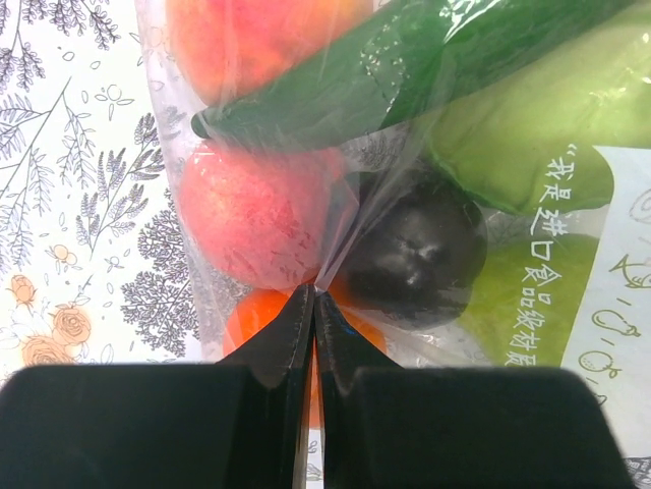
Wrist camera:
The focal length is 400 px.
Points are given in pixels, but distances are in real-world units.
The Euclidean distance from pixel (39, 269) to pixel (18, 113) measures 9.5 centimetres.
In terms of distance to the camera, between pixel (131, 56) and pixel (437, 256) the larger belongs to pixel (131, 56).
The range from the camera to pixel (18, 113) is 22.2 centimetres.
The distance of pixel (131, 56) from pixel (350, 356) is about 19.8 centimetres.
